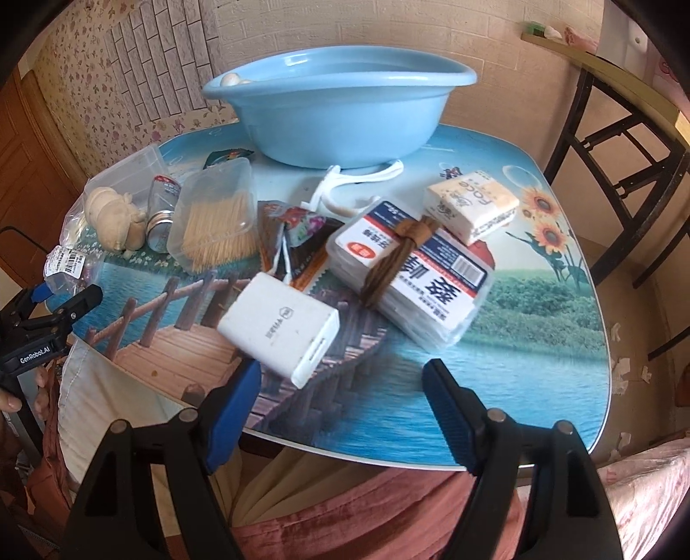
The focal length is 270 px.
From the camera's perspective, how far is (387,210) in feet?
0.447

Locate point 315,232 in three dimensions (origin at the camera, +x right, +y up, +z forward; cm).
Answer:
(-1.5, 3.3, 14.6)

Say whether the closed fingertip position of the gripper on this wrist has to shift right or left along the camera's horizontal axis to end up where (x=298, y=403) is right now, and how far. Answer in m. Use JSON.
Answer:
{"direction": "left", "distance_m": 0.022}

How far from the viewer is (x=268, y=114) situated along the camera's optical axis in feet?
0.511

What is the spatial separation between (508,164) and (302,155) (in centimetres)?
22.0

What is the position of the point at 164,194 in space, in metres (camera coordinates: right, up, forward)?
(-0.144, 0.078, 0.169)

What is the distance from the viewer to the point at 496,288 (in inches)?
5.66

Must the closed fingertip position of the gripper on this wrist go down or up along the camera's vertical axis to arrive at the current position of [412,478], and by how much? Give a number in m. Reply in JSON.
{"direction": "down", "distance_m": 0.059}

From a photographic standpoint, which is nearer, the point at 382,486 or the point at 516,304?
the point at 382,486

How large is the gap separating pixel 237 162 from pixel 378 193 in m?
0.115

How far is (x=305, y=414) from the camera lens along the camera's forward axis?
11.4cm

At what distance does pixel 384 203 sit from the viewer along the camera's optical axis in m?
0.139

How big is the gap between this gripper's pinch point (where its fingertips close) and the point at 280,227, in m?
0.077

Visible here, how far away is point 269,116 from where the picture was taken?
0.157 metres

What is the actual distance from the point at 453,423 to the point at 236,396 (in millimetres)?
77

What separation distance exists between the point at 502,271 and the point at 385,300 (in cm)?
9.2

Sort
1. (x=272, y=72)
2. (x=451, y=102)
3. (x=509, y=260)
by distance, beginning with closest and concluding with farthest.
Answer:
1. (x=509, y=260)
2. (x=272, y=72)
3. (x=451, y=102)

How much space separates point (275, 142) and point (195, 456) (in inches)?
8.32

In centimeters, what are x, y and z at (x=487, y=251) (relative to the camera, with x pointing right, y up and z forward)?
(9.9, 2.7, 16.0)

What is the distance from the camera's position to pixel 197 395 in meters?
0.118

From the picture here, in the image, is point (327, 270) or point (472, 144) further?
point (472, 144)

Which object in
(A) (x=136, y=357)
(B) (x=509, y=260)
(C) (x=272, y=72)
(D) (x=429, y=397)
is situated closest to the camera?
(D) (x=429, y=397)

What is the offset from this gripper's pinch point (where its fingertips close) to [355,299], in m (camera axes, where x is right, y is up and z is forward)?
(0.006, 0.032, 0.016)

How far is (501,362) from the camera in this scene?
0.391 feet

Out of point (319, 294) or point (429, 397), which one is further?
point (319, 294)

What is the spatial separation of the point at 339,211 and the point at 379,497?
0.172 metres

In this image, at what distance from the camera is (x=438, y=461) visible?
9.7 cm
